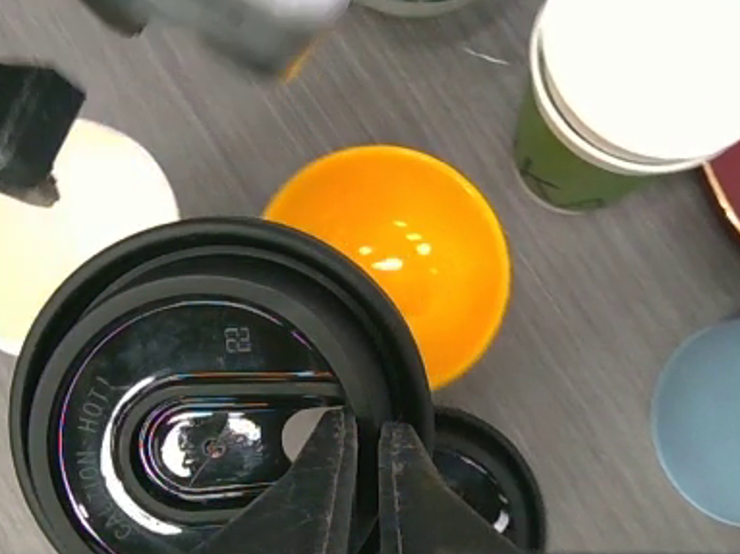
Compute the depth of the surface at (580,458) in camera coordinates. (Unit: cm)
36.9 cm from the camera.
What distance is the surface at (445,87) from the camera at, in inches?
Roughly 16.0 in.
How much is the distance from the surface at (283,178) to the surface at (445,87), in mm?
About 98 mm, straight-line.
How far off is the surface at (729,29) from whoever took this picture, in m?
Depth: 0.276 m.
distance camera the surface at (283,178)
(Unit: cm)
About 39.4 cm.
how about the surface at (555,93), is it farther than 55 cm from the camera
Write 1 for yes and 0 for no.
0
